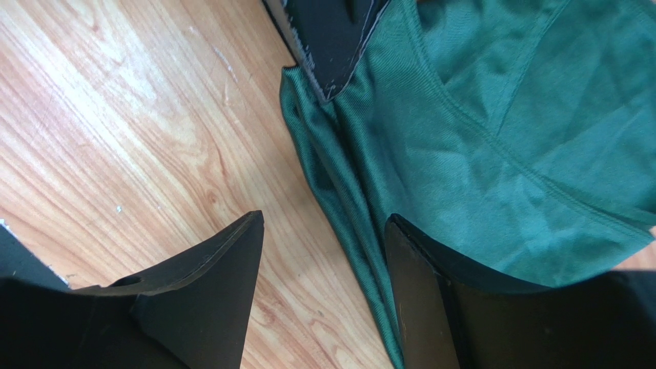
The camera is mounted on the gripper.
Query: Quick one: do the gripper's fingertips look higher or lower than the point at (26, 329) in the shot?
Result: Higher.
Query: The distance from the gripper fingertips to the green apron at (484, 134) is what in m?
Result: 0.128 m.
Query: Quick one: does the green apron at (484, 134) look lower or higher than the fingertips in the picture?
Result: Higher.
